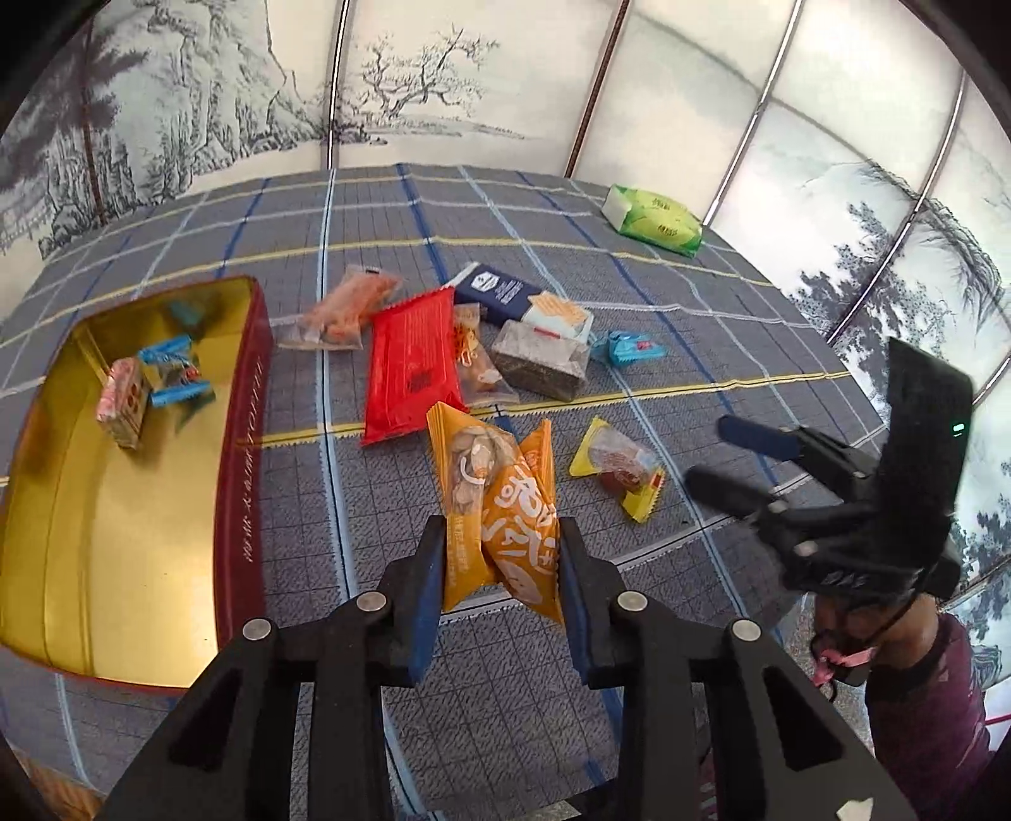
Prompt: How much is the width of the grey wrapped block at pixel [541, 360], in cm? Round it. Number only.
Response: 4

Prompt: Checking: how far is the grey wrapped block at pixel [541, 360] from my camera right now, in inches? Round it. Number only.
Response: 9

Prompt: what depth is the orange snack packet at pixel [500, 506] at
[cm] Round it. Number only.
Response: 11

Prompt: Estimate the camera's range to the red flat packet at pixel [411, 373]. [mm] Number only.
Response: 214

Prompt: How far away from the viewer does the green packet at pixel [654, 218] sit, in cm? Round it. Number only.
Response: 46

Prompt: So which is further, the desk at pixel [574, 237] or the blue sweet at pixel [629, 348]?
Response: desk

